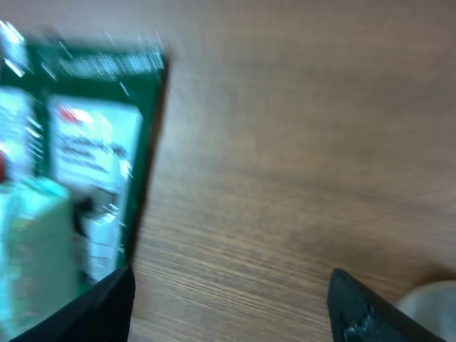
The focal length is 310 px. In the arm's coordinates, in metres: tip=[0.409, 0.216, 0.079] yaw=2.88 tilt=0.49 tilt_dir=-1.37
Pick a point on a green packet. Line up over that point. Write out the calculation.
Green packet: at (76, 89)
Where the gripper would land: (266, 230)
Gap right in the picture ≈ -0.124 m
Gap up in the picture ≈ 0.087 m
Picture right, in the arm's axes = (cos(yaw), sin(yaw)) = (cos(2.88), sin(2.88)) = (-0.966, 0.259)
Picture up, in the arm's axes = (-sin(yaw), cos(yaw)) = (-0.259, -0.966)
Move = gap right × picture right + gap up × picture up = -0.124 × (-0.966, 0.259) + 0.087 × (-0.259, -0.966) = (0.097, -0.116) m
Target = tip + move = (0.409, 0.216) + (0.097, -0.116) = (0.506, 0.100) m
Length of the move = √(0.097² + (-0.116)²) = 0.151 m
Already lined up (within 0.02 m)? 0.151 ≥ 0.02, so no
